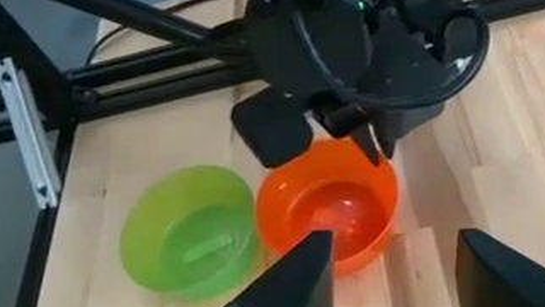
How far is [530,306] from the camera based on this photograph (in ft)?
0.22

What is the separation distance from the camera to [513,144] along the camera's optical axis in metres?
0.46

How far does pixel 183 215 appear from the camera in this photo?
0.52 meters

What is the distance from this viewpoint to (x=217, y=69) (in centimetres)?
61.6

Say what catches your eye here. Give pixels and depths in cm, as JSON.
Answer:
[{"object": "green bowl", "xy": [189, 234], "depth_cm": 51.5}]

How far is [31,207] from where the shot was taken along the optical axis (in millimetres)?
608

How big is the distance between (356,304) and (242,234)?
123 millimetres

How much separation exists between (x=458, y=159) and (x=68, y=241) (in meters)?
0.38

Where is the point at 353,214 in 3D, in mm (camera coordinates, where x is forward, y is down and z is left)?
(472, 52, -71)

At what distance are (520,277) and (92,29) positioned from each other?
75.5 centimetres

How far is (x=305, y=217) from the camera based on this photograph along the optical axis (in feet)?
1.59

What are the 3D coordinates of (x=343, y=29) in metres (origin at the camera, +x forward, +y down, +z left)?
(0.265, -0.060, -0.035)

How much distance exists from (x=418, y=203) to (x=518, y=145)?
0.10 meters

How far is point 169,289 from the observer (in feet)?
1.54

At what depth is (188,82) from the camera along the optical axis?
0.62 meters

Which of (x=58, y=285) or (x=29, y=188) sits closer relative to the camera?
(x=58, y=285)

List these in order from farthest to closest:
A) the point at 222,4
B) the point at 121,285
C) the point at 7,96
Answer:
the point at 222,4
the point at 7,96
the point at 121,285

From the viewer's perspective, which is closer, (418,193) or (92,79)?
(418,193)
